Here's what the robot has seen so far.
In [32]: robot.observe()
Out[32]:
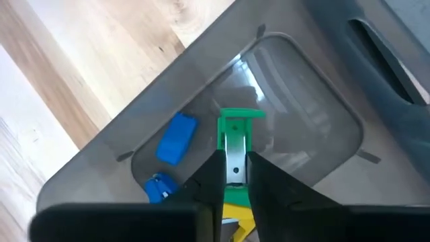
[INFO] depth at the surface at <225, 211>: 16.7 centimeters
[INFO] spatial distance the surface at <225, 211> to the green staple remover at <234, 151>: 8.0 centimeters
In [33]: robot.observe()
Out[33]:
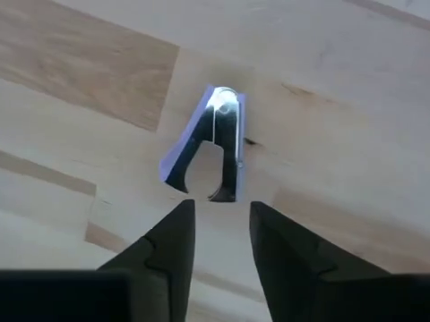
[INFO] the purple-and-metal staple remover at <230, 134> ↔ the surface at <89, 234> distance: 11.5 centimeters
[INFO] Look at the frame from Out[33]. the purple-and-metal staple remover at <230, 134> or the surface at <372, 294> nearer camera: the surface at <372, 294>
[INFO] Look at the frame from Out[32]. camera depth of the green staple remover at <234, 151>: 10.8 centimeters
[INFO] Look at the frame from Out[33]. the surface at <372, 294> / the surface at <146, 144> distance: 13.3 centimeters
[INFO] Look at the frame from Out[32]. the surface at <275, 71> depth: 17.3 centimeters
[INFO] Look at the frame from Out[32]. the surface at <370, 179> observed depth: 17.4 centimeters
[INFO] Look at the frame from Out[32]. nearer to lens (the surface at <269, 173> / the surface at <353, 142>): the surface at <269, 173>
